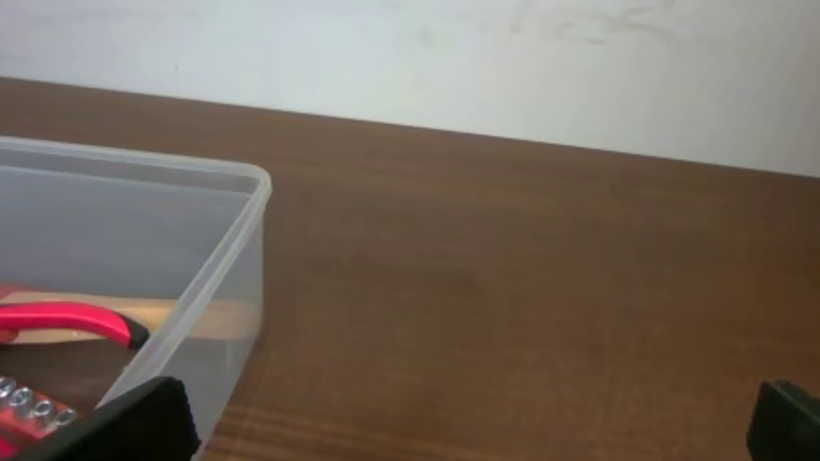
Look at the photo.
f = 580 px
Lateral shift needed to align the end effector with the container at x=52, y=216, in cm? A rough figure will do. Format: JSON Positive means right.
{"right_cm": -23}
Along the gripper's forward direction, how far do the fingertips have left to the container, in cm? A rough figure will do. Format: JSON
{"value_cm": 21}
